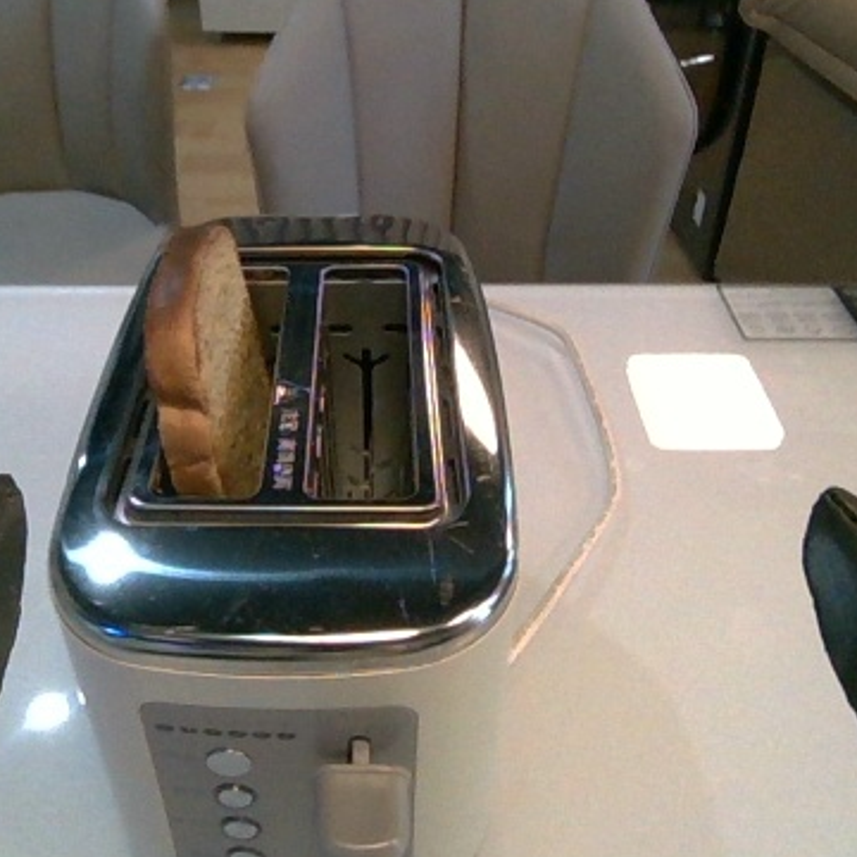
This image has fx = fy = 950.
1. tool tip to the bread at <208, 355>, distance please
25 centimetres.
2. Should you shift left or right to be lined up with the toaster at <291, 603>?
Left.
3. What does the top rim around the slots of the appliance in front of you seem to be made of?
It seems to be made of shiny, polished metal.
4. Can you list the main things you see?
Toaster, slice of bread, table, chairs
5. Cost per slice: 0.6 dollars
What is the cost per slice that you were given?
0.6 dollars
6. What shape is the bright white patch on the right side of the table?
It is roughly a square with rounded corners.
